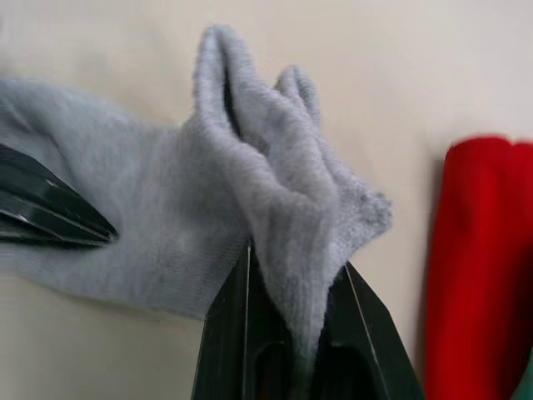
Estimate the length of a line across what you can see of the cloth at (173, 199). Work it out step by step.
True size: about 9.5 cm
Endpoints: (126, 304), (243, 45)
Size in pixels = sqrt((243 - 126)^2 + (304 - 45)^2) = 284 px
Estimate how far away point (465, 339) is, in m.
0.135
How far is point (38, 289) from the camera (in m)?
0.134
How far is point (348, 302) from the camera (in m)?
0.061
